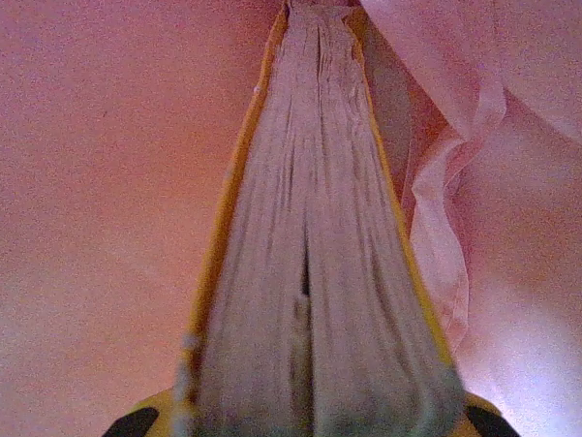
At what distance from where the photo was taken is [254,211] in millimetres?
72

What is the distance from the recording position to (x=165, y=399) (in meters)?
0.067

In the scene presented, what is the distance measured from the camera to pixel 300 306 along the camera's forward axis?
0.063 m

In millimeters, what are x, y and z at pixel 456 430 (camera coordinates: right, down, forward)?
(25, 32, 56)

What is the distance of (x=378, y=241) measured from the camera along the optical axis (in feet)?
0.230

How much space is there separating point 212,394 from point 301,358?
0.015 m

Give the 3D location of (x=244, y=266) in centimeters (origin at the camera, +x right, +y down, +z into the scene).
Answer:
(-0.8, 0.8, 6.7)

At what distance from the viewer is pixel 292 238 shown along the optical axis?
69mm

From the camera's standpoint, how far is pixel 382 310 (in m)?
0.064

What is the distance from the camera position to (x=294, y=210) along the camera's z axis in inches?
2.84

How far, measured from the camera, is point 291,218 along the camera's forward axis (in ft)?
0.234

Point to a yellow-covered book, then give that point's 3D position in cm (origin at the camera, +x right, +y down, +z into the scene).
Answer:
(308,232), at (0.3, 0.2, 7.0)

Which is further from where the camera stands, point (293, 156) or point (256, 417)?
point (293, 156)

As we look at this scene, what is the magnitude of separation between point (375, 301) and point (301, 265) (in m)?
0.014
